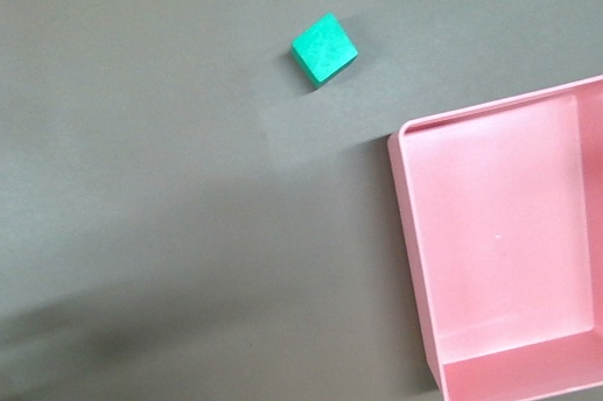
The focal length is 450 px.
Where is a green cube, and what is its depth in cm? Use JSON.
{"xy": [323, 49], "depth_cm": 44.6}
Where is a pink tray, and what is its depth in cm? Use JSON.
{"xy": [528, 190], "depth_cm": 53.1}
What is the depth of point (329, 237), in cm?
54.1
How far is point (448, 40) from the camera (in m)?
0.489
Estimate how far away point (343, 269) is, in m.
0.551
